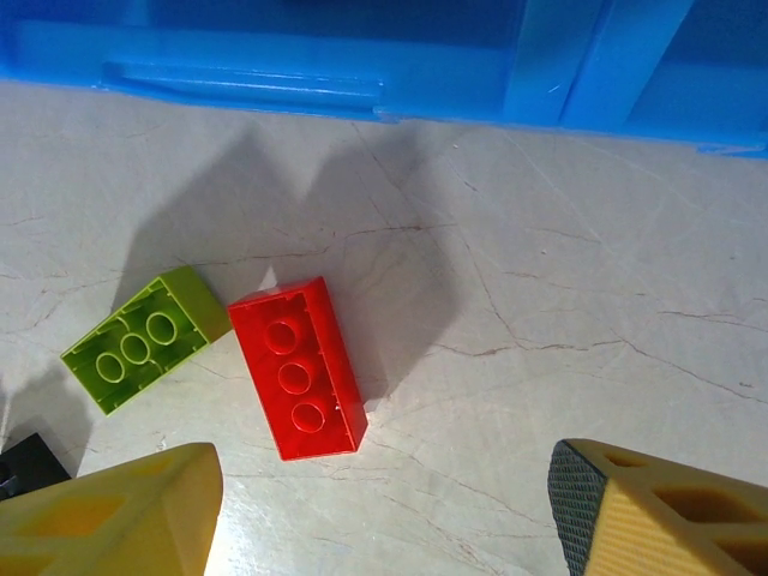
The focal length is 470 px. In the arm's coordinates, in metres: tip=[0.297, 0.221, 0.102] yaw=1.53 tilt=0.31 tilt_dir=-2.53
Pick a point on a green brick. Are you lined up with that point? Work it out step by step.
Green brick: pixel (144, 340)
Going straight down, the gripper lands at: (429, 331)
Gap right in the picture ≈ -0.108 m
Gap up in the picture ≈ -0.002 m
Picture right, in the arm's axes = (cos(yaw), sin(yaw)) = (cos(1.53), sin(1.53)) = (0.041, 0.999)
Picture up, in the arm's axes = (-sin(yaw), cos(yaw)) = (-0.999, 0.041)
Move = gap right × picture right + gap up × picture up = -0.108 × (0.041, 0.999) + (-0.002) × (-0.999, 0.041) = (-0.002, -0.108) m
New position = tip + move = (0.297, 0.221) + (-0.002, -0.108) = (0.295, 0.113) m
Length of the move = √((-0.002)² + (-0.108)²) = 0.108 m
Lined up (within 0.02 m)? 0.108 ≥ 0.02, so no
